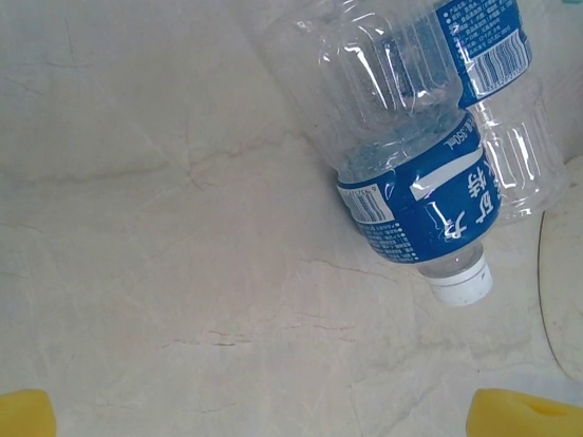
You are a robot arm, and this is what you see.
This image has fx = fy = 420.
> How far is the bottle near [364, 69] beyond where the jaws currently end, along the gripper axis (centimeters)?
9.8 centimeters
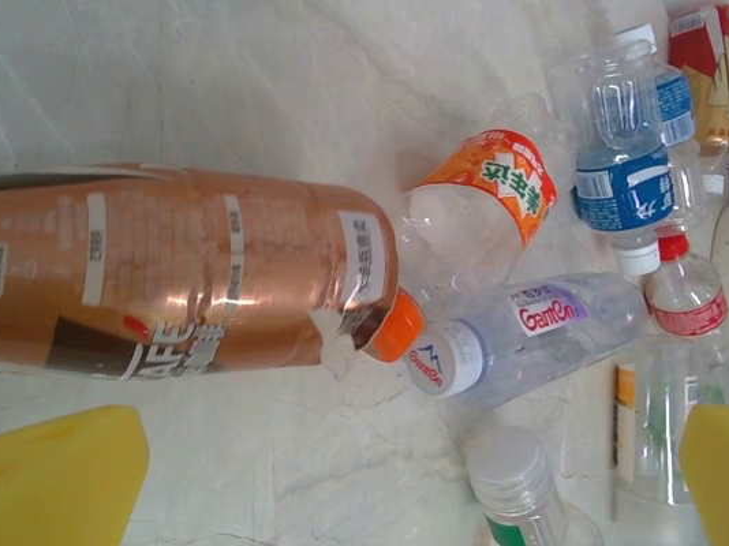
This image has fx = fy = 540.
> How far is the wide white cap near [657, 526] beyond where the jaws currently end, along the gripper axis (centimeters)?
19.2 centimeters
